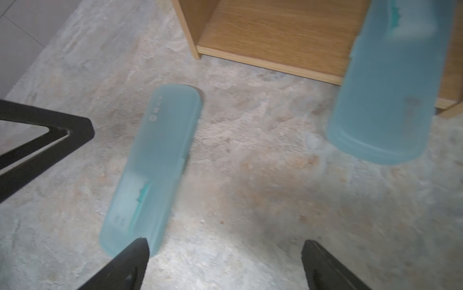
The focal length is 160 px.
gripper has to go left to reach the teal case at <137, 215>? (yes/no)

yes

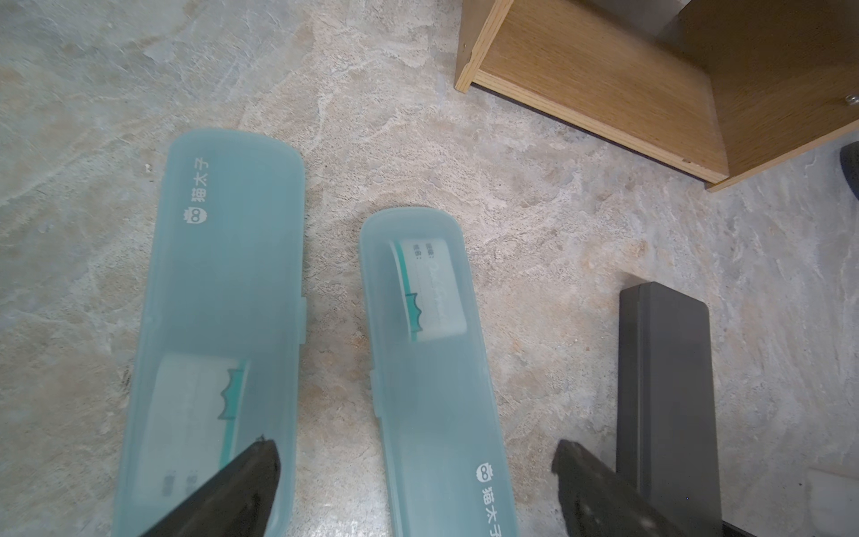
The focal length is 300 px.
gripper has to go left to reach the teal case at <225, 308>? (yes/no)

yes

